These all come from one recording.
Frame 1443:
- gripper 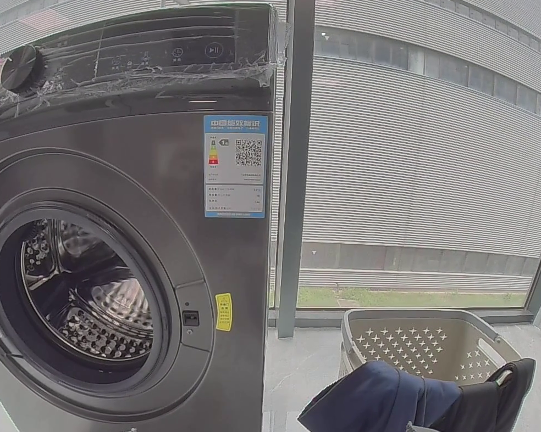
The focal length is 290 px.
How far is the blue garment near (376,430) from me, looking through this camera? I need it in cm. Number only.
35.5
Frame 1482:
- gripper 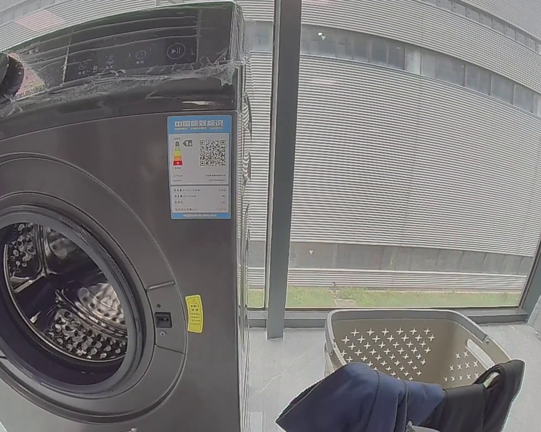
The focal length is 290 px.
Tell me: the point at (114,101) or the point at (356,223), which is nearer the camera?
point at (114,101)
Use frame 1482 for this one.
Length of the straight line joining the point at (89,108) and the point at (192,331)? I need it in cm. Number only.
29.7
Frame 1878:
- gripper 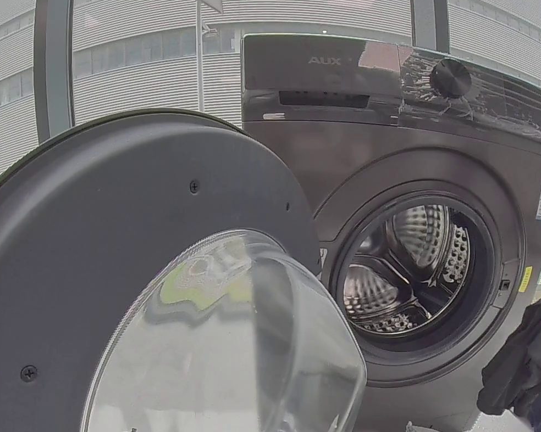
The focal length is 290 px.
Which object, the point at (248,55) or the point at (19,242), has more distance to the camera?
point at (248,55)
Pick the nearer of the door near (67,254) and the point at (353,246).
door near (67,254)
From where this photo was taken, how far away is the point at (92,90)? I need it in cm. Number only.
111.0
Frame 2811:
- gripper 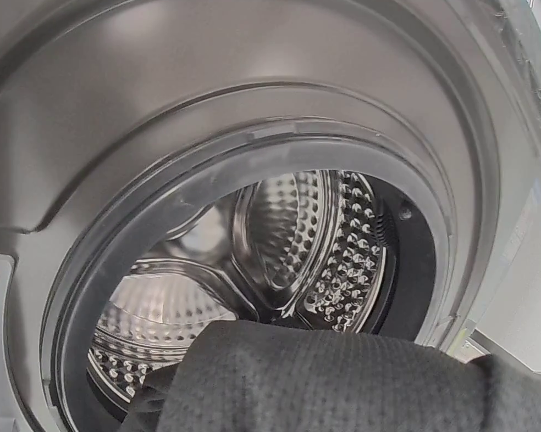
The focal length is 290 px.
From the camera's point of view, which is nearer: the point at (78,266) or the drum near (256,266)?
point at (78,266)
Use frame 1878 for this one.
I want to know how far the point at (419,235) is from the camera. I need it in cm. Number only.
74.4
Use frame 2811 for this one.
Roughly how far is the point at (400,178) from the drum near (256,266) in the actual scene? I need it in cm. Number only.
36.4
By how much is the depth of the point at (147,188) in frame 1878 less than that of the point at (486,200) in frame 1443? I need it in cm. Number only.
102.7
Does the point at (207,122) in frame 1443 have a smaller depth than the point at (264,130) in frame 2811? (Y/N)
N
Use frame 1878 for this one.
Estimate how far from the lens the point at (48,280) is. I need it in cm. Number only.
9.5
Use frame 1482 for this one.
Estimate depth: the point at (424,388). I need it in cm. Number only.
37.6
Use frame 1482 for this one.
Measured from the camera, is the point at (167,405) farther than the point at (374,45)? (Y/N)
N
